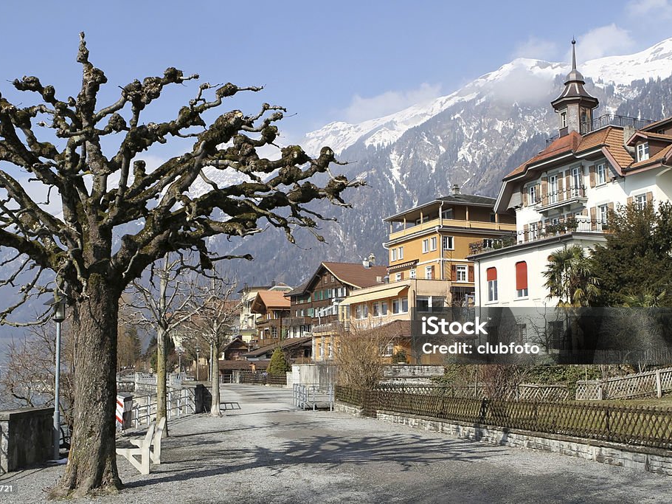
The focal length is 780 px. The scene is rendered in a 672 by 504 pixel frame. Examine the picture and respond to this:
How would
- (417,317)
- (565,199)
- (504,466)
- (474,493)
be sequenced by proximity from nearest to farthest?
(474,493), (504,466), (417,317), (565,199)

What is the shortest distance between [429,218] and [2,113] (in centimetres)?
6172

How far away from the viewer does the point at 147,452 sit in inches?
629

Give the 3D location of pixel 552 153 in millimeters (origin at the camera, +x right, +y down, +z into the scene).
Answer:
(14758, -6749, 53417)

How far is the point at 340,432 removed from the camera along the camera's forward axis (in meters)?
25.3

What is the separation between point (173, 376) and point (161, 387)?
43.3 meters

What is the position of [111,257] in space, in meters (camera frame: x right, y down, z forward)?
(-4.13, 0.11, 14.42)

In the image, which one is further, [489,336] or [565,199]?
[565,199]

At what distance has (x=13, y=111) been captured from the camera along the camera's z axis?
45.3 ft

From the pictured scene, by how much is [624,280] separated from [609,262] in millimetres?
1167

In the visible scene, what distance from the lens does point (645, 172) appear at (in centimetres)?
4451

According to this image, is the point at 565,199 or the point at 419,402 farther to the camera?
the point at 565,199

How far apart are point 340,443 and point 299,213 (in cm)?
863

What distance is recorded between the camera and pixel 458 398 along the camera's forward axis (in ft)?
79.0

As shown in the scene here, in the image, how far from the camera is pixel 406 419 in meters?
27.6

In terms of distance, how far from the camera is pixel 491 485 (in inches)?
568

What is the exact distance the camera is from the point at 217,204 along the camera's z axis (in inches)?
597

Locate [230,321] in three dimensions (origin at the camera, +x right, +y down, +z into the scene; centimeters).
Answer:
(-505, 332, 3748)

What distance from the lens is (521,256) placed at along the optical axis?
49.3 m

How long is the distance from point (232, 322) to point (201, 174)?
980 inches

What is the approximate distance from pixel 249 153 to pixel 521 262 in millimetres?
36296

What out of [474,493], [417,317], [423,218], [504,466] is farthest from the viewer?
[423,218]
